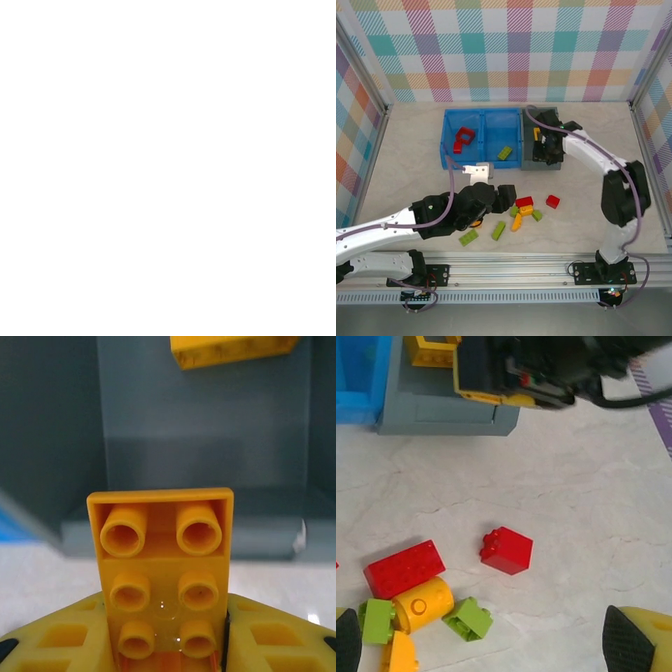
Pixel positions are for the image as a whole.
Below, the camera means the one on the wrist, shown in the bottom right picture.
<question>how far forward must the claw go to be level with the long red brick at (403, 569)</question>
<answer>approximately 7.6 in</answer>
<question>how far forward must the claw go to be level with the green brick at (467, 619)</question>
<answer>approximately 6.7 in</answer>
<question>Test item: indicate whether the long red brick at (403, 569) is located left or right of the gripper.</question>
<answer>left</answer>
